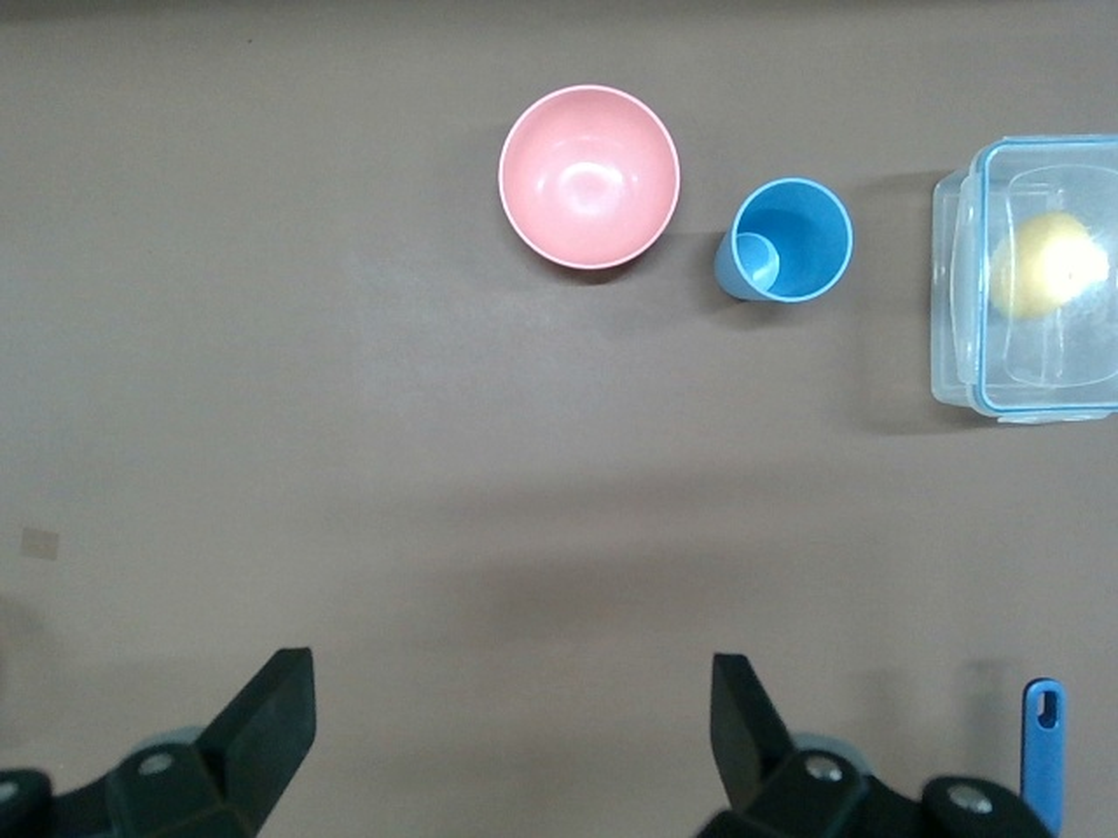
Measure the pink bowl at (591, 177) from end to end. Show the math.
Physical span ≈ 13.7 cm
Edges: (589, 86), (589, 269)
Span in the image = 269 - 86 = 183 px
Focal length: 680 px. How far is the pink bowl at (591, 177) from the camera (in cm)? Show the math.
Distance from the camera = focal length × physical span / span in the image = 680 × 13.7 / 183 = 50.9 cm
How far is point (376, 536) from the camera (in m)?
0.57
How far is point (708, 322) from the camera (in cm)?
56.5
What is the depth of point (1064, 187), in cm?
52.7
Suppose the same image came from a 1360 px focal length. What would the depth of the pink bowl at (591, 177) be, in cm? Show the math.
Distance from the camera = focal length × physical span / span in the image = 1360 × 13.7 / 183 = 101.8 cm
